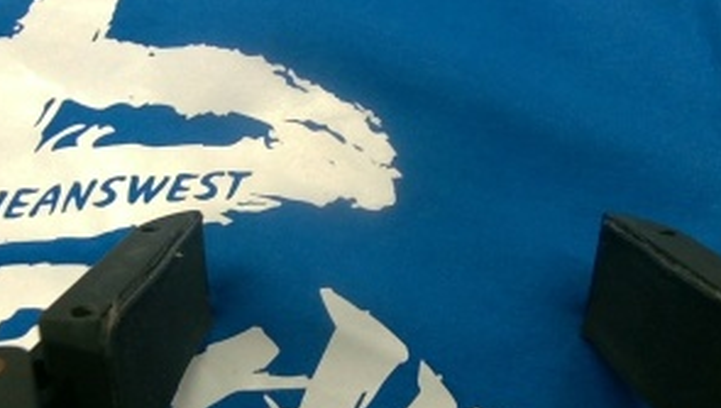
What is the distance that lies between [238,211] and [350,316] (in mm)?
32

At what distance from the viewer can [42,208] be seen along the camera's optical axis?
0.361 feet

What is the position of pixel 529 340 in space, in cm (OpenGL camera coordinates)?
(3.2, -2.6, -10.0)

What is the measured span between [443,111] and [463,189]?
2.0 cm

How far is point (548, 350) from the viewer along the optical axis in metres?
0.099

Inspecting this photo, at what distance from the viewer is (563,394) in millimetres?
96

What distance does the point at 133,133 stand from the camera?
11.8 centimetres

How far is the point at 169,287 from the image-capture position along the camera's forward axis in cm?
7.4

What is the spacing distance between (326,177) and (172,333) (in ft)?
0.167

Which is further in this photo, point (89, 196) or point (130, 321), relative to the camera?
point (89, 196)

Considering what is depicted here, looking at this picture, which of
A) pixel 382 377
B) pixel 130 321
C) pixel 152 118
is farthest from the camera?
pixel 152 118

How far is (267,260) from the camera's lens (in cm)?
10.6

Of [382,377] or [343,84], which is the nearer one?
[382,377]

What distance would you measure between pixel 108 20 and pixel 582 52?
0.119 metres

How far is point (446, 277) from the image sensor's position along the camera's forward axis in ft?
0.345

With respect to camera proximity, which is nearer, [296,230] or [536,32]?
[296,230]

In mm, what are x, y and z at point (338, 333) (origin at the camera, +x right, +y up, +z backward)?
(-4, -24, -100)

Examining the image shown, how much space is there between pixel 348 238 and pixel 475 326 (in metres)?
0.030

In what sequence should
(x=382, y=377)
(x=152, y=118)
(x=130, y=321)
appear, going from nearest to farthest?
(x=130, y=321) < (x=382, y=377) < (x=152, y=118)

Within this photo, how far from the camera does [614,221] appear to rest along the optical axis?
8.3cm

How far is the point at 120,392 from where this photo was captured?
0.061m

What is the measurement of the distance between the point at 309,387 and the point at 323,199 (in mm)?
38

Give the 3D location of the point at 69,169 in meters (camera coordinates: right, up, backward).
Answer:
(-0.063, 0.007, -0.114)
